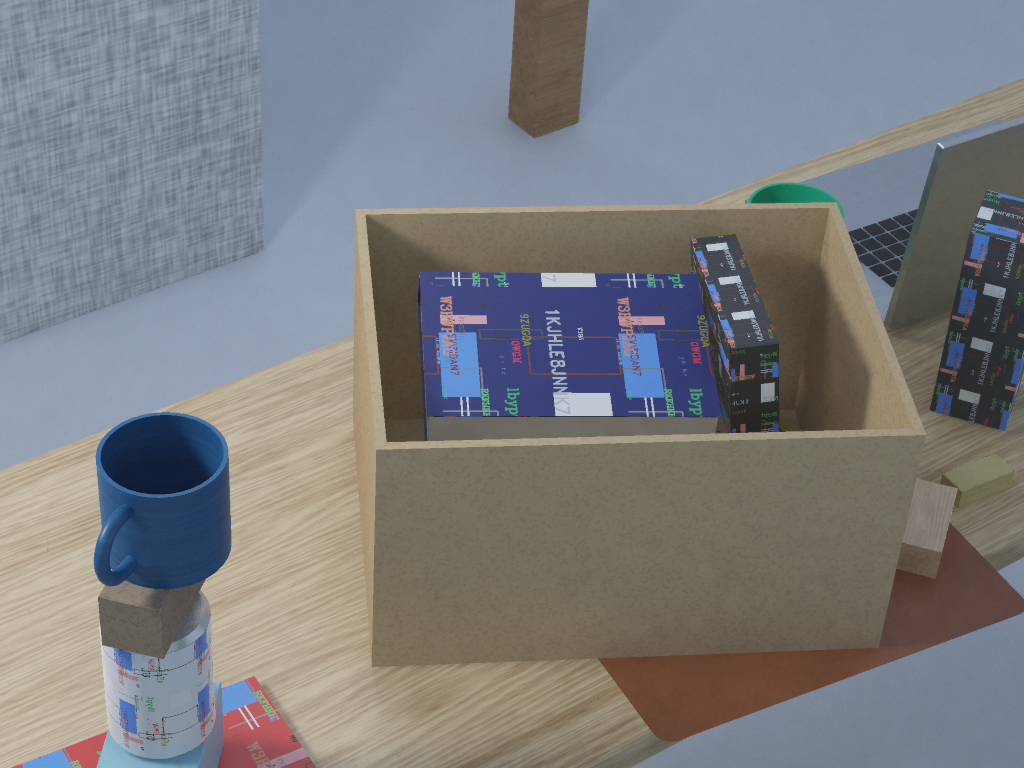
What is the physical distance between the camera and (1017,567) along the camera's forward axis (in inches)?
112.97

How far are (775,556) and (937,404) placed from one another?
0.37 meters

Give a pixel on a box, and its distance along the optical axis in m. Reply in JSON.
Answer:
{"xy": [986, 320], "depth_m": 1.895}

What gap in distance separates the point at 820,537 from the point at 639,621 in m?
0.15

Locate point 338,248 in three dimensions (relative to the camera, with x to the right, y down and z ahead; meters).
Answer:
(-0.264, -0.206, 3.344)

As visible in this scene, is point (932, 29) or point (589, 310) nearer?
point (589, 310)

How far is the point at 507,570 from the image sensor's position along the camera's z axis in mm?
1640

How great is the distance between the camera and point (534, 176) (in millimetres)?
3528

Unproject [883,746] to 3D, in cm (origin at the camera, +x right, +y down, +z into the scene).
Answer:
(44.1, 43.1, 261.3)

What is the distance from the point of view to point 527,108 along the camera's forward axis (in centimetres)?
359.4

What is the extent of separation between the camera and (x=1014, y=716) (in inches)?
104.80

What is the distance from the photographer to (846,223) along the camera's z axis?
85.75 inches

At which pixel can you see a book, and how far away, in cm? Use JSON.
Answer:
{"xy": [564, 356], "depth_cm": 168.7}

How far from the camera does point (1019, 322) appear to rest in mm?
1884

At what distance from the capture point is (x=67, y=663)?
167.6 cm

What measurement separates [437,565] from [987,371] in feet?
1.89

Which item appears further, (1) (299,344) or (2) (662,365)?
(1) (299,344)

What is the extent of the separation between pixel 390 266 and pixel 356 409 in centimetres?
12.7

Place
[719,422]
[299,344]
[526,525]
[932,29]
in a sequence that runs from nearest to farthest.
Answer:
[526,525], [719,422], [299,344], [932,29]
